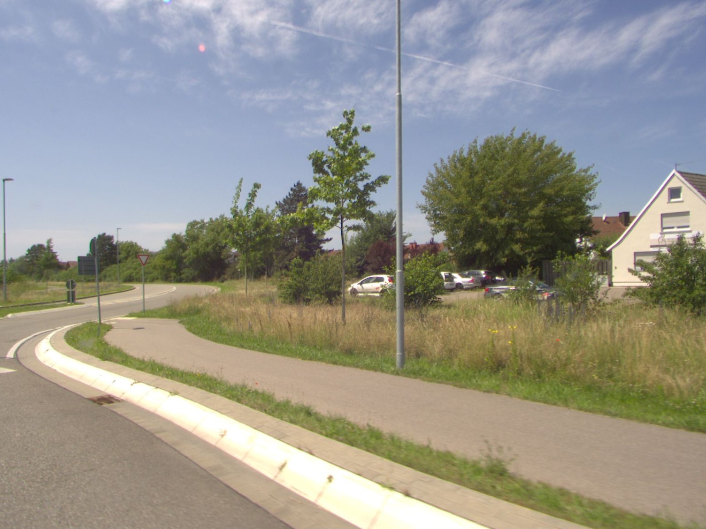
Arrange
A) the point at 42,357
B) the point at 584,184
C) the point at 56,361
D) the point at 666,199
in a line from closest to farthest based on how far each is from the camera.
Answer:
the point at 56,361 < the point at 42,357 < the point at 666,199 < the point at 584,184

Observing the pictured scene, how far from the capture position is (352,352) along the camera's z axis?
936cm

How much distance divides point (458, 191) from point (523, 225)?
605cm

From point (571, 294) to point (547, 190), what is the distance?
29.9m

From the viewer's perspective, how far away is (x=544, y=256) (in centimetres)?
4192

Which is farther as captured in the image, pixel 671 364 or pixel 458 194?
pixel 458 194

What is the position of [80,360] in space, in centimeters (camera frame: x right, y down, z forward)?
(-470, 159, 762)

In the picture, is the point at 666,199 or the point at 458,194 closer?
the point at 666,199

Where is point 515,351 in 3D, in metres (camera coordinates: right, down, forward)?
(2.49, 1.28, 7.28)

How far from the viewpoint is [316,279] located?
20.8 meters

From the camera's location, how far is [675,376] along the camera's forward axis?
5985mm

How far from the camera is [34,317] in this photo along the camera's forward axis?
19095 millimetres

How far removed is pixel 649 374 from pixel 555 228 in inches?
1647

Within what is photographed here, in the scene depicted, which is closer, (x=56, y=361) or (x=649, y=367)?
(x=649, y=367)

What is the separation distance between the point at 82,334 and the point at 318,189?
23.9 feet

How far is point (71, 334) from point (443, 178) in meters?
36.6

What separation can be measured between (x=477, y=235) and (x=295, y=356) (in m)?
35.9

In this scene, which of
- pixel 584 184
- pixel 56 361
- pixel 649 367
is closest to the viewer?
pixel 649 367

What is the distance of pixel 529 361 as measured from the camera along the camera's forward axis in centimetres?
721

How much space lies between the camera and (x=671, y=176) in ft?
115

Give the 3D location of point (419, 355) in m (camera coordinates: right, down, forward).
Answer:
(1.25, 1.67, 8.84)

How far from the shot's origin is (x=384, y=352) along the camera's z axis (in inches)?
356

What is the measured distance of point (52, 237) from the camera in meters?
45.4
